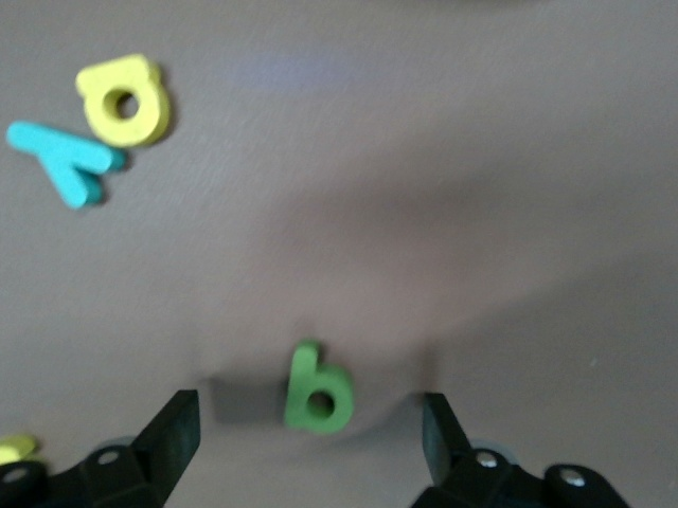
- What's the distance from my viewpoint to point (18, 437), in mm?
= 165
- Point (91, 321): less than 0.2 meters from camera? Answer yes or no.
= Yes
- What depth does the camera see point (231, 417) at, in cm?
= 15.9
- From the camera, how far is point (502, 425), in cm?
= 15.2
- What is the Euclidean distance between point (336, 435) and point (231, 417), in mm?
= 41
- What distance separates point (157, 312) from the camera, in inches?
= 5.9
